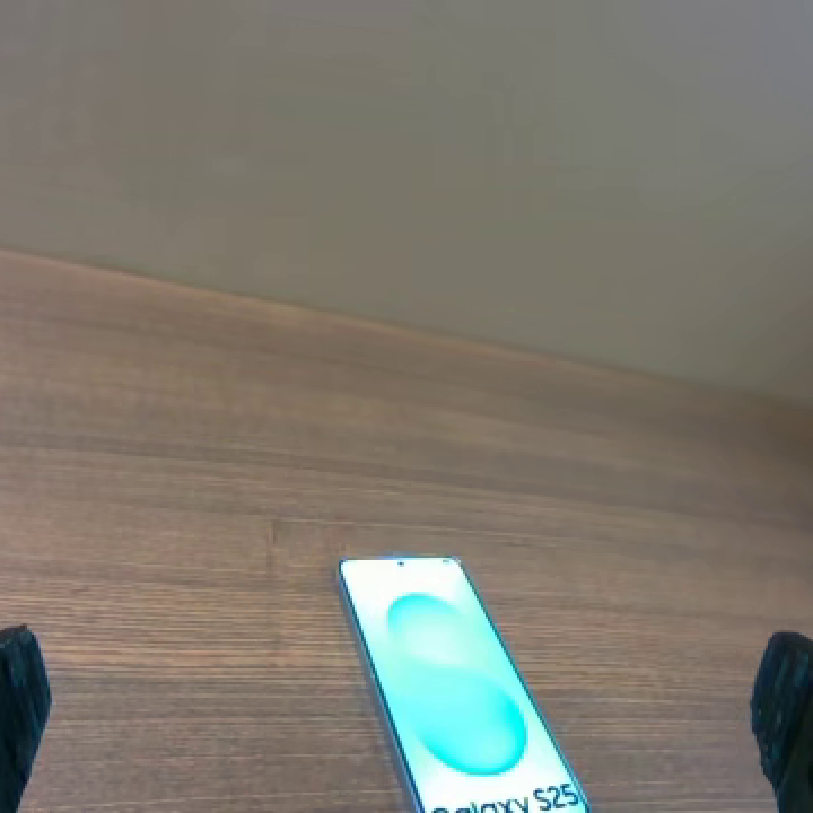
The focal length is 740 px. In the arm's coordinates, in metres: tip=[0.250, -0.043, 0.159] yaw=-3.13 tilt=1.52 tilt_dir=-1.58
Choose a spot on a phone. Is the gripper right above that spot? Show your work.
Phone: at (484, 764)
Spot straight below the gripper: below the image
Error right in the image ≈ 0.082 m
Error up in the image ≈ 0.114 m
Image right, in the arm's axes = (cos(yaw), sin(yaw)) = (cos(-3.13), sin(-3.13)) = (-1.000, -0.012)
Image up, in the arm's axes = (-sin(yaw), cos(yaw)) = (0.012, -1.000)
Move = error right × image right + error up × image up = 0.082 × (-1.000, -0.012) + 0.114 × (0.012, -1.000) = (-0.081, -0.115) m
New position = tip + move = (0.250, -0.043) + (-0.081, -0.115) = (0.169, -0.158) m
Length of the move = √((-0.081)² + (-0.115)²) = 0.141 m
Lined up (within 0.02 m)? 0.141 ≥ 0.02, so no
